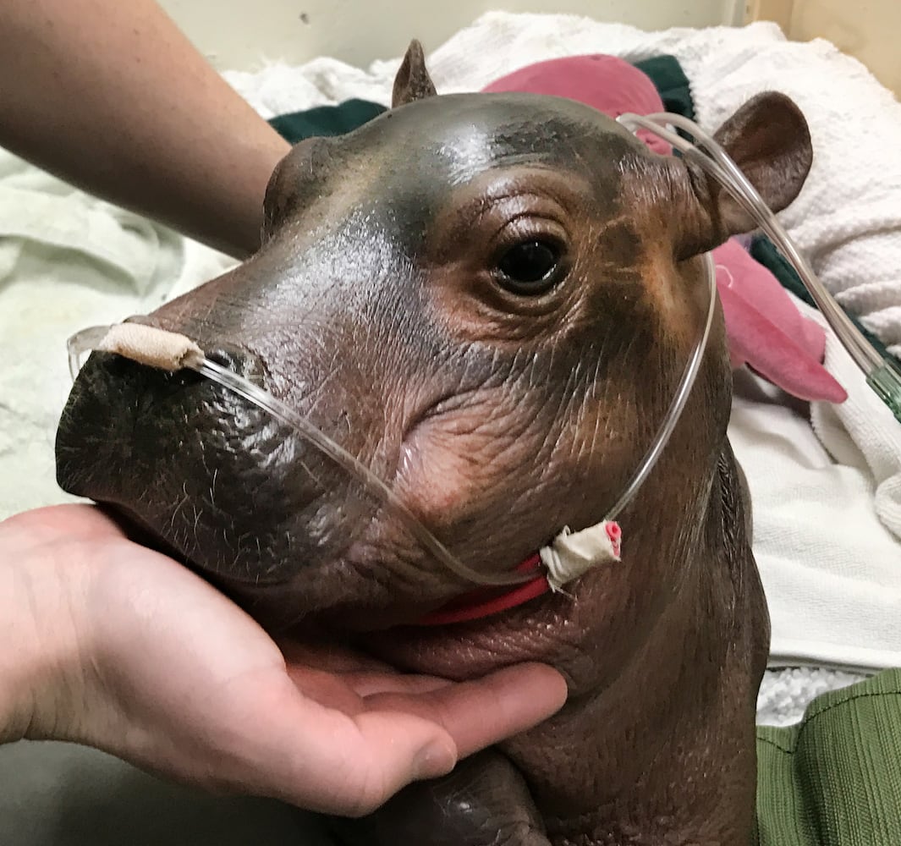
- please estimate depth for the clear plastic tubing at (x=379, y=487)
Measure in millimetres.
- 500 mm
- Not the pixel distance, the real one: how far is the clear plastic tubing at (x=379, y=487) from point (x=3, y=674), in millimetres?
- 143 mm
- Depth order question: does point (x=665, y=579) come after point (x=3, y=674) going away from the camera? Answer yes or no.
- yes
